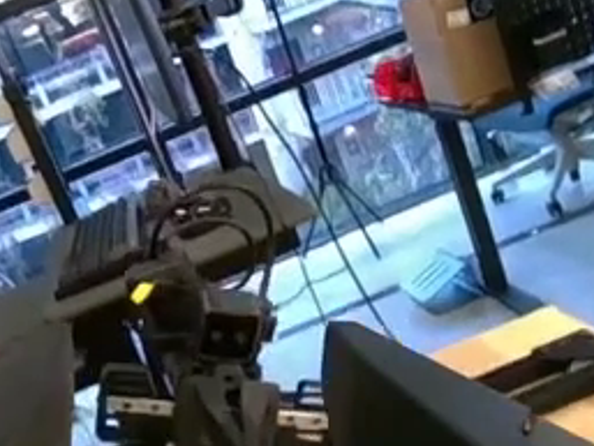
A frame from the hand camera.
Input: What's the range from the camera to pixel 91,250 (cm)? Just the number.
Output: 123.8
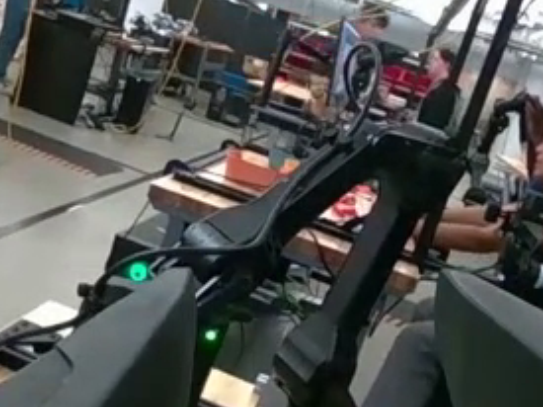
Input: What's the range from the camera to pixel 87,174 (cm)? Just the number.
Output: 477.4
